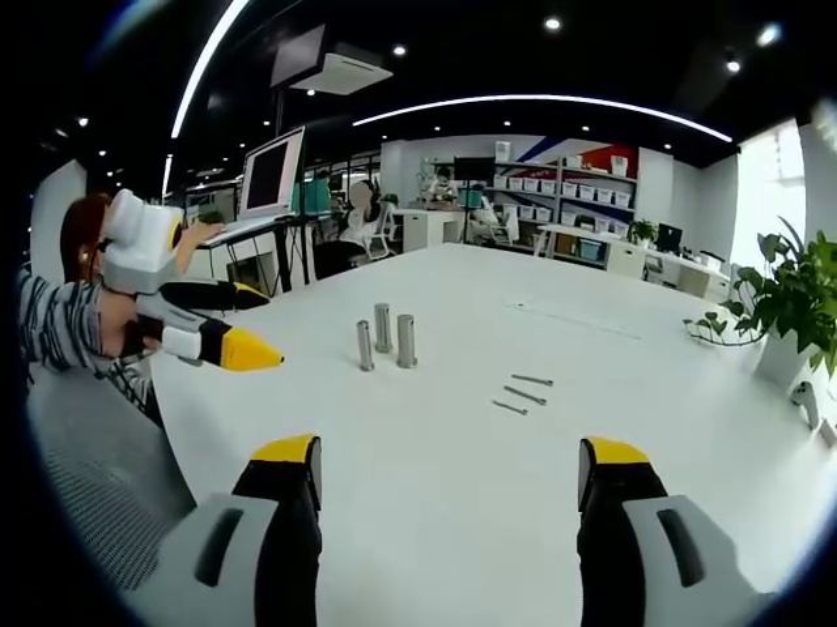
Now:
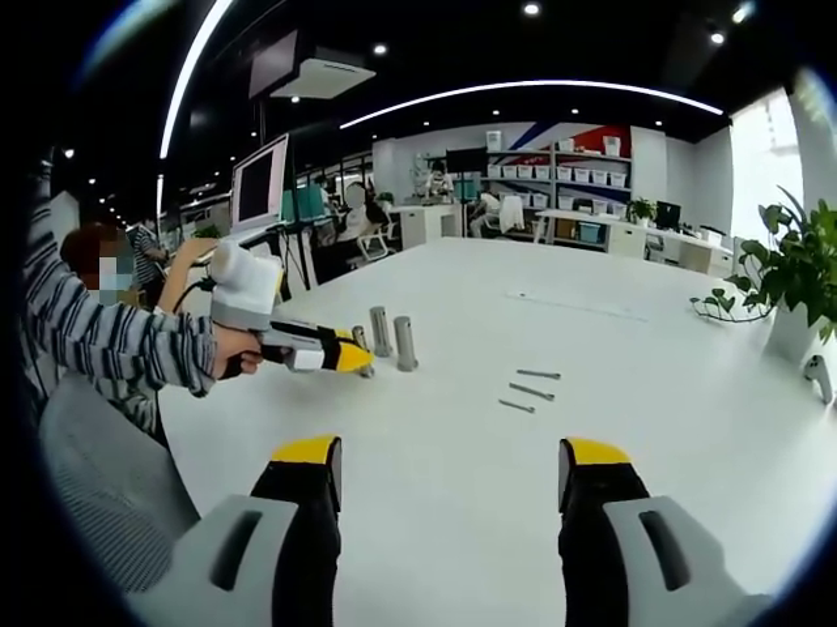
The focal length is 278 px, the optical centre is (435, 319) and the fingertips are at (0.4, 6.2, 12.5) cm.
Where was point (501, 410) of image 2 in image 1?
[495, 411]
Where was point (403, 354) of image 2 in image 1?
[403, 351]
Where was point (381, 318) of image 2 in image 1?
[384, 314]
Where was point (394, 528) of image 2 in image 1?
[387, 520]
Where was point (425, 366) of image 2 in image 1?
[424, 364]
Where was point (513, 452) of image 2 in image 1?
[505, 451]
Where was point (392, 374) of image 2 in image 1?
[392, 369]
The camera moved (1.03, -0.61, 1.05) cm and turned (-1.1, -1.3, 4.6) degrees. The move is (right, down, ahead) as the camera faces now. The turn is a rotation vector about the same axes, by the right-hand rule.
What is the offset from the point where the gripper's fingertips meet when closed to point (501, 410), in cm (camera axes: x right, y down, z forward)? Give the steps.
Same point in image 1: (495, 411)
Lens distortion: small
With the camera's turn undone = (495, 411) rotated by (1.1, 1.3, -4.6) degrees = (508, 400)
Disparity in y = 400 - 410 = -10 px
Pixels from centre = 400 - 319 = 81 px
Depth = (focal length * move down - pixels from centre * move ahead) / disparity = (278 * (-0.61) - 81 * 1.05) / (-10) = (-169.58 - 85.05) / (-10) = -254.63 / (-10) = 25.5 cm
Right of the camera: about 6.5 cm
Down from the camera: about 8.9 cm
Offset = (right, down, depth) - fingertips = (6.5, 8.9, 25.5) - (0.4, 6.2, 12.5) = (6.1, 2.7, 13.0) cm
Between the fingers? no
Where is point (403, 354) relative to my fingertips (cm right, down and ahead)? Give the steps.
Same point in image 1: (403, 351)
Lens distortion: small
With the camera's turn undone = (403, 351) rotated by (1.1, 1.3, -4.6) degrees = (412, 348)
Disparity in x = 412 - 403 = 9 px, too small to triangulate
Depth: about 31.9 cm
Right of the camera = (x - centre x) * depth / focal length = (403 - 435) * 31.9 / 278 = -3.7 cm
Down from the camera = (y - centre y) * depth / focal length = (354 - 319) * 31.9 / 278 = 4.0 cm
Offset = (right, down, depth) - fingertips = (-3.7, 4.0, 31.9) - (0.4, 6.2, 12.5) = (-4.1, -2.2, 19.4) cm
Between the fingers? no
